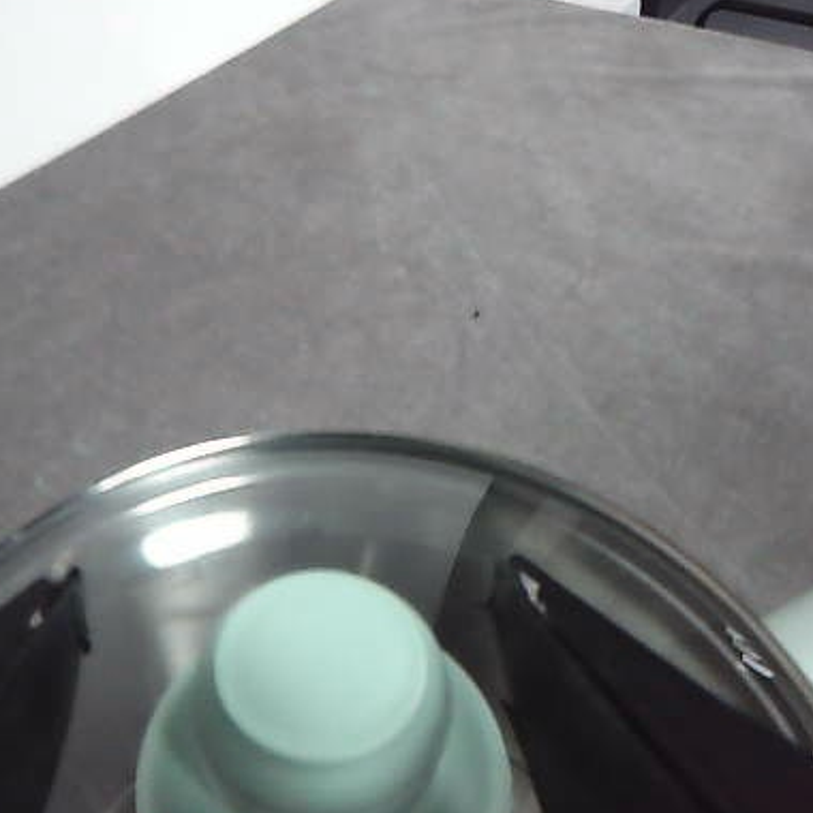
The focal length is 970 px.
Q1. To push the lid seen at <185, 529> off the nearer of the photo's left and right edges, which side of it do I poke, right or left?
A1. right

Q2. Suppose someone insists the mint-green knob seen at <324, 741> is not closer to the camera than the lid seen at <185, 529>. Are they wrong or right?
A2. wrong

Q3. If the lid seen at <185, 529> slides left in the image, does the sideways gap between it and the mint-green knob seen at <324, 741> get smaller?
A3. no

Q4. If the two objects were actually the same size, which would look smaller in the image, the mint-green knob seen at <324, 741> or the lid seen at <185, 529>?
A4. the lid

